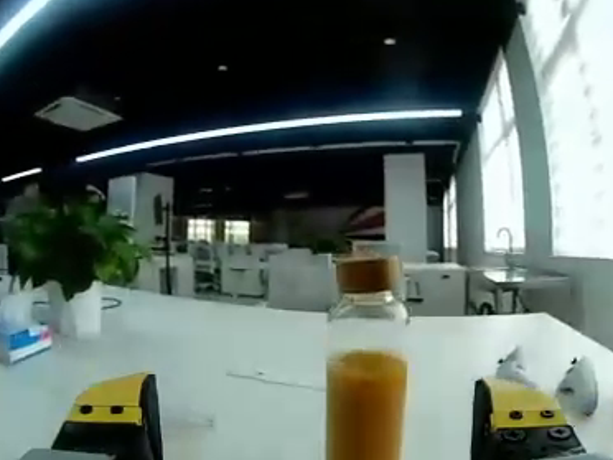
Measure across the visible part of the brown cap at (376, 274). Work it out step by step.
Physical span ≈ 4.7 cm
Edges: (336, 274), (399, 274)
Apparent span = 399 - 336 = 63 px
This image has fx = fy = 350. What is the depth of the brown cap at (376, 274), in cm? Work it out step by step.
Distance from the camera = focal length · physical span / apparent span = 350 · 4.7 / 63 = 26.1 cm
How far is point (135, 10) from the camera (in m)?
2.312
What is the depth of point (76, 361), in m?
0.476
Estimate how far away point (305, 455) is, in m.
0.314
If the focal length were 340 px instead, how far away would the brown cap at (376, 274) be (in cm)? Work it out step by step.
Distance from the camera = focal length · physical span / apparent span = 340 · 4.7 / 63 = 25.4 cm
